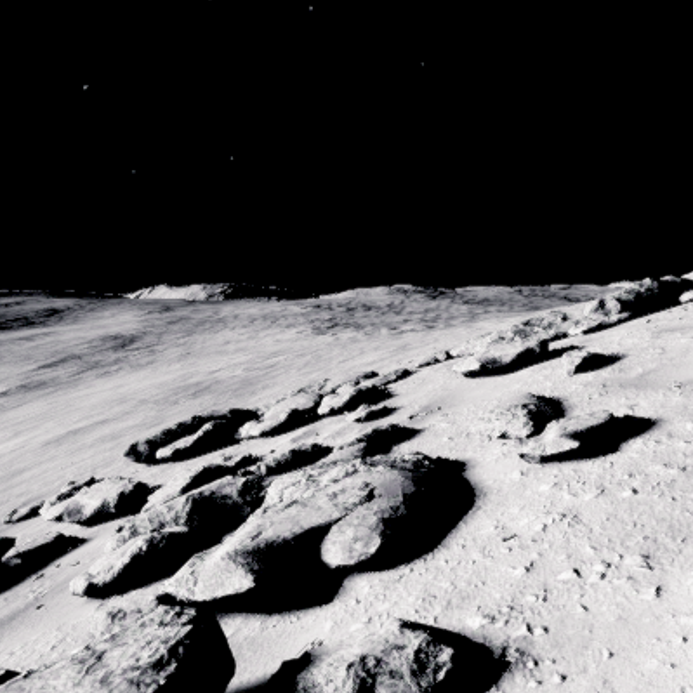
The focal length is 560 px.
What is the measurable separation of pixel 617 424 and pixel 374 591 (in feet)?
6.62

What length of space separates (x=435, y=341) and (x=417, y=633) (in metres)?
15.6

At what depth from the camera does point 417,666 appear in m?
2.13

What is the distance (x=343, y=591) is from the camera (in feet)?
10.4

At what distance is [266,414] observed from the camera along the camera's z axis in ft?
33.2

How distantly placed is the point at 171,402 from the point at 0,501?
8.87 meters

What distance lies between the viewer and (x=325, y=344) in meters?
31.8

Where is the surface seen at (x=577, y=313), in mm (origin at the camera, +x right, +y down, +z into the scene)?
(4047, -583, 9333)

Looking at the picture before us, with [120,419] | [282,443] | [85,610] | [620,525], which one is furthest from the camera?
[120,419]

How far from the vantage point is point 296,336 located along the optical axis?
44037mm

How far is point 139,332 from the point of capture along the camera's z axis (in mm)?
60246

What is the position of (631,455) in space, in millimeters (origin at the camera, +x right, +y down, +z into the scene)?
(1787, 673, 3426)

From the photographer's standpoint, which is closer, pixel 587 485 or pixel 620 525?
pixel 620 525

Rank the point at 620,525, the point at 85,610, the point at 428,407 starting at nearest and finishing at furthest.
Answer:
the point at 620,525 → the point at 85,610 → the point at 428,407

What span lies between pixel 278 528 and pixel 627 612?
2.02m

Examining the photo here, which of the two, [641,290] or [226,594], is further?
[641,290]

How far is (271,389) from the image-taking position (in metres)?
15.7

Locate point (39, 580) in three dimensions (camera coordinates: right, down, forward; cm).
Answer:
(-269, 203, 558)

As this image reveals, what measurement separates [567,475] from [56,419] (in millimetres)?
22513

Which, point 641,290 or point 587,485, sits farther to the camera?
point 641,290

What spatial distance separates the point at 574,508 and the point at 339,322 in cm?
5253

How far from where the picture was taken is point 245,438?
917 cm

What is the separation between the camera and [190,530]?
4.87 metres
